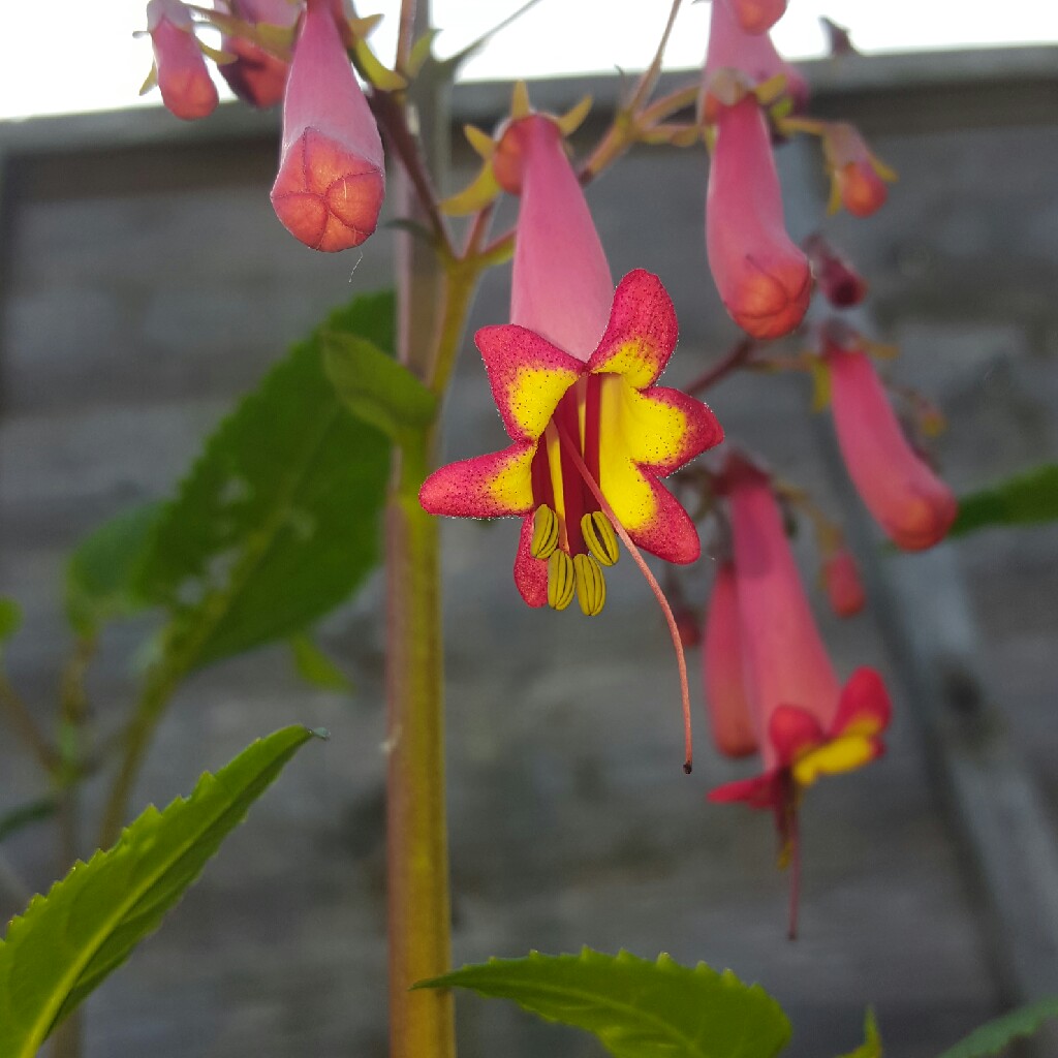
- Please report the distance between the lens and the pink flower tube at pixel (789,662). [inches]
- ~7 in
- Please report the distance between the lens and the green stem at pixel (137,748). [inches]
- ~9 in
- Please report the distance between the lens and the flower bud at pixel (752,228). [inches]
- ~5 in
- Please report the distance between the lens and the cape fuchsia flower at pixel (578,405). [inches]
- ~5 in
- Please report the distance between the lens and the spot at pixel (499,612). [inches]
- ~10 in
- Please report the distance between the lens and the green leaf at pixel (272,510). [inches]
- ~9 in
